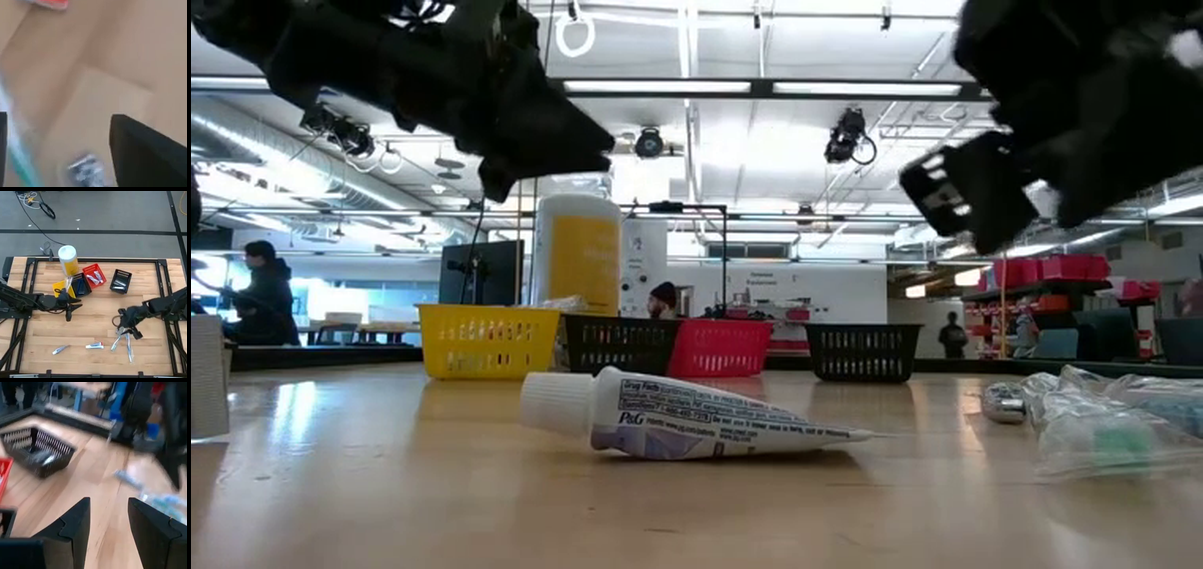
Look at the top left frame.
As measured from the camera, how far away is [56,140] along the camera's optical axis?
19.1 cm

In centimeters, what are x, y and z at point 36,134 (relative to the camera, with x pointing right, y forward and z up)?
(-3.2, 19.2, -2.3)

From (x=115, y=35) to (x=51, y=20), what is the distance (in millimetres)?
42

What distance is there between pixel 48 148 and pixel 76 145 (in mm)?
15

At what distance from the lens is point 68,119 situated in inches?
7.70

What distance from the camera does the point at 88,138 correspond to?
19.3 cm

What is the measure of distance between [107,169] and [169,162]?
113 millimetres

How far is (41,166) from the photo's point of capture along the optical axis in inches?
7.31

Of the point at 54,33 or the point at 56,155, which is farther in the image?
the point at 54,33

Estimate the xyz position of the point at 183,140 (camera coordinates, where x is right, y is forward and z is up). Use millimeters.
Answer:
(46, 194, -24)

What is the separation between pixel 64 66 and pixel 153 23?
0.202ft

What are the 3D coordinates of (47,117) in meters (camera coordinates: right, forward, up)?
(-0.027, 0.196, -0.014)

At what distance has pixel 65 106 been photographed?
19.8 cm

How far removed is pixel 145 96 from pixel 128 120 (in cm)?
10.2

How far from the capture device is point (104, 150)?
0.191 m

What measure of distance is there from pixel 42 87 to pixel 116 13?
68mm

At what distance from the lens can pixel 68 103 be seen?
0.653ft

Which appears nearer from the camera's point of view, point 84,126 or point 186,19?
point 84,126

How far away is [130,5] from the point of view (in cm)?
22.4

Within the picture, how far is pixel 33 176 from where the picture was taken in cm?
17.8
